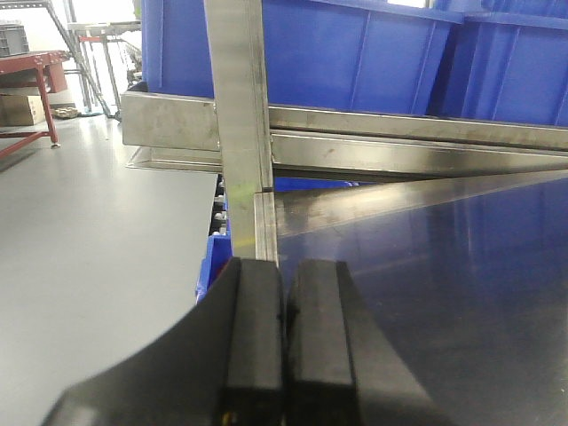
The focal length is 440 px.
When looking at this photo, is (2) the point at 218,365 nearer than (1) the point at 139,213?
Yes

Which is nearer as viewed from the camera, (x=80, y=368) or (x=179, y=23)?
(x=179, y=23)

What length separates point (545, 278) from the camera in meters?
0.369

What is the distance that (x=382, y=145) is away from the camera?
563 millimetres

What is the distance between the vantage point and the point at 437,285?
345 millimetres

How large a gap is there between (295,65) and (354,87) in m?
0.093

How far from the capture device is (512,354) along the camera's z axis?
28.8cm

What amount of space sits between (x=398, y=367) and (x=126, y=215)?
225.7cm

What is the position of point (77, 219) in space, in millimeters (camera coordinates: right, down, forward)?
(-970, 129, 2185)

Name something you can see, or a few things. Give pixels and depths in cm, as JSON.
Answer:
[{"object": "upright steel post", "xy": [240, 132], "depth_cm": 52.2}]

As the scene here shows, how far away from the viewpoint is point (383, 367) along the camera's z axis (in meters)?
0.076

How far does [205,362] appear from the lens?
0.073 m

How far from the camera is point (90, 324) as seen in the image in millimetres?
1465

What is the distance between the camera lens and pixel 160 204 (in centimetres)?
230.4

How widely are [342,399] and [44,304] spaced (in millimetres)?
1721

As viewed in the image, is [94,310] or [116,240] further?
[116,240]

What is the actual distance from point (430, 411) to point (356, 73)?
62.0 centimetres

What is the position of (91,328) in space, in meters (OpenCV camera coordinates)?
(-0.595, 0.442, 1.447)
